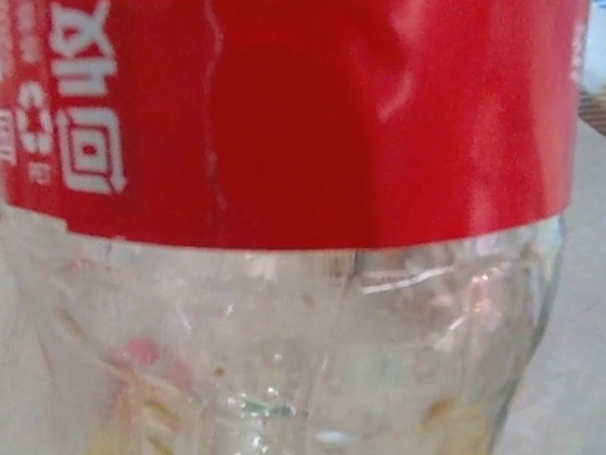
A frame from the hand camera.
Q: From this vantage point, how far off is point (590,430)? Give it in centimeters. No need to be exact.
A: I'd say 45 cm.
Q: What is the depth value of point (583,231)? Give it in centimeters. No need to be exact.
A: Approximately 59 cm.
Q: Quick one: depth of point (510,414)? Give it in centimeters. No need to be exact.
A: Approximately 44 cm.
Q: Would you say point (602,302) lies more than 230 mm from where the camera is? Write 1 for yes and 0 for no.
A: 1
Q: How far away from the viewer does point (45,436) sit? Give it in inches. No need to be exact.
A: It's 14 in away.
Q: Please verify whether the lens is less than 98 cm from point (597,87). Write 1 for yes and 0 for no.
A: 1
